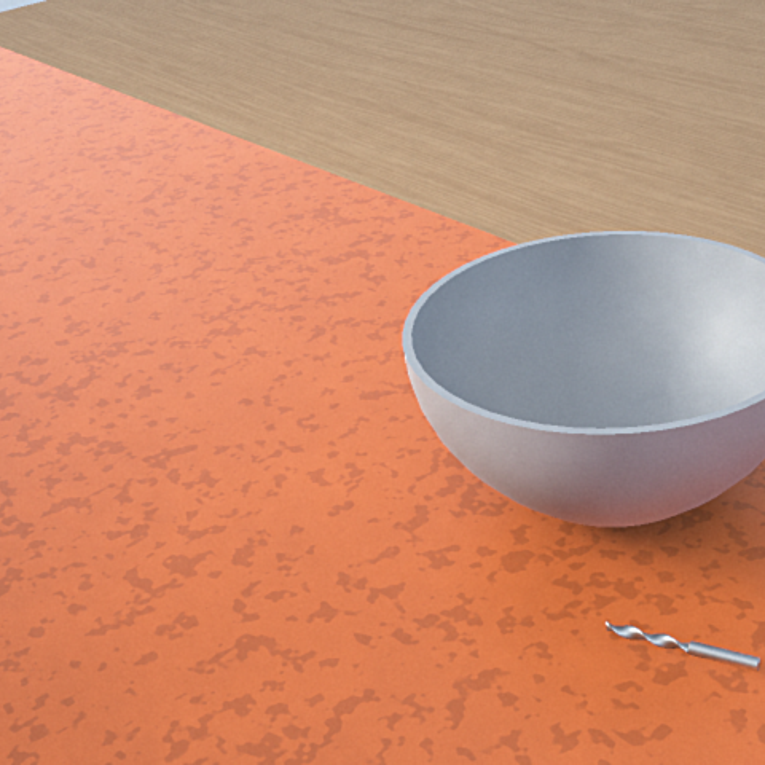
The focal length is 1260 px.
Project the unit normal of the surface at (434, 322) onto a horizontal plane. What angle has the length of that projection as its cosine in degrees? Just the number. 8
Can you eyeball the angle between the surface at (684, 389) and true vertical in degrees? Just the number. 46
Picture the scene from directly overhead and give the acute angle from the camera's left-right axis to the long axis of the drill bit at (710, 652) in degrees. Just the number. 29
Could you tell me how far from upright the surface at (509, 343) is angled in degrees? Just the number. 30
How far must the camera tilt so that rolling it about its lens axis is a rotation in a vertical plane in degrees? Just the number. 31
